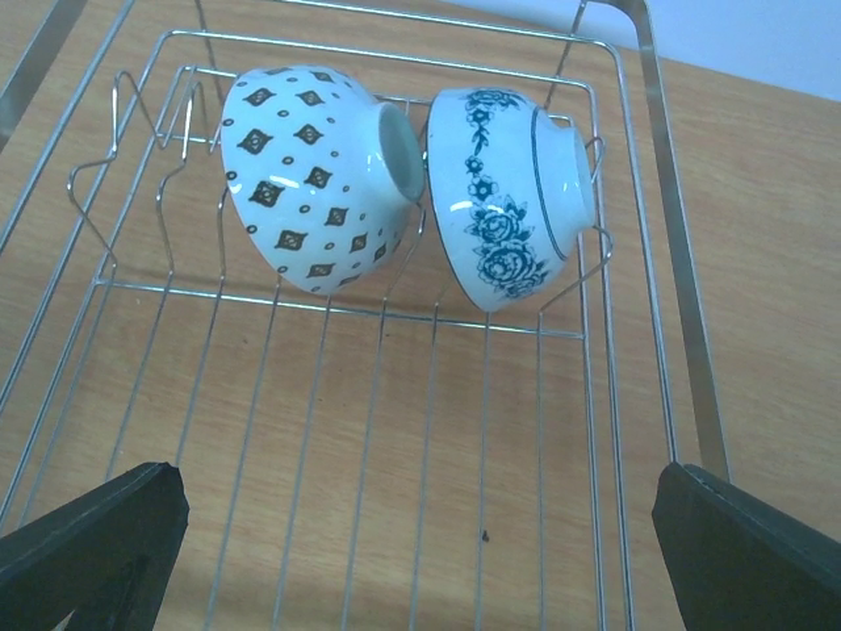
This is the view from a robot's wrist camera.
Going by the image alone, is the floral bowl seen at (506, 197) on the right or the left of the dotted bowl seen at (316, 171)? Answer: Right.
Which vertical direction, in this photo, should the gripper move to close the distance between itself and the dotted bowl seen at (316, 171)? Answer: Up.
